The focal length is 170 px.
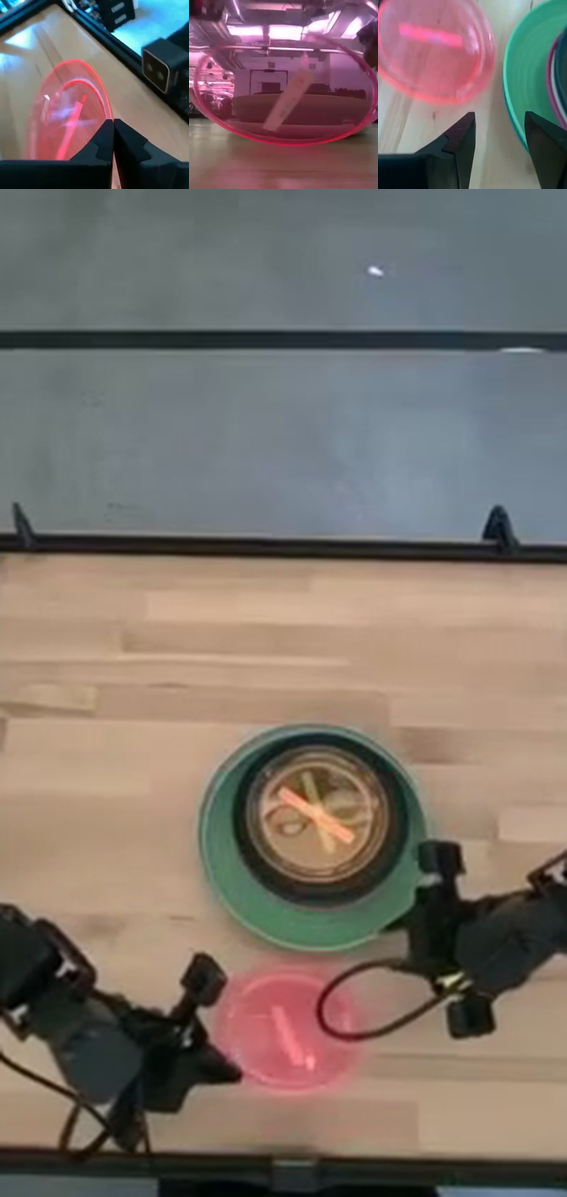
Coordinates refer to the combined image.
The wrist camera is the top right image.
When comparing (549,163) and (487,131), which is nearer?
(549,163)

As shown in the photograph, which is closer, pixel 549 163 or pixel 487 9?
pixel 549 163

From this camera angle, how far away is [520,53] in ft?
0.623

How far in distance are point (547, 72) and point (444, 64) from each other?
130 mm

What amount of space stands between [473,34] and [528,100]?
130mm

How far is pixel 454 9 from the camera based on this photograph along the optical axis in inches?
10.49

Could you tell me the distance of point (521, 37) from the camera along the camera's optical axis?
0.620ft

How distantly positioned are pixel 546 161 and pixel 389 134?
6.92 inches

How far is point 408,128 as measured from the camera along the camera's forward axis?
197 millimetres

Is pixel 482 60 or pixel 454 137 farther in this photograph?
pixel 482 60

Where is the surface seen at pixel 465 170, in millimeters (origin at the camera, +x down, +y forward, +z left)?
(34, 76, 3)

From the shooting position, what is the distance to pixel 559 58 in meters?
0.166

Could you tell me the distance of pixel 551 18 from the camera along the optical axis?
0.684 feet

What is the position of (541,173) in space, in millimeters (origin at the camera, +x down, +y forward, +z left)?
(38, 79, -34)

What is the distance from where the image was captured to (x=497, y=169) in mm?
178

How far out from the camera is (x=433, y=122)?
200 mm

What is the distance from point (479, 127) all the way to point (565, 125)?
0.091 m
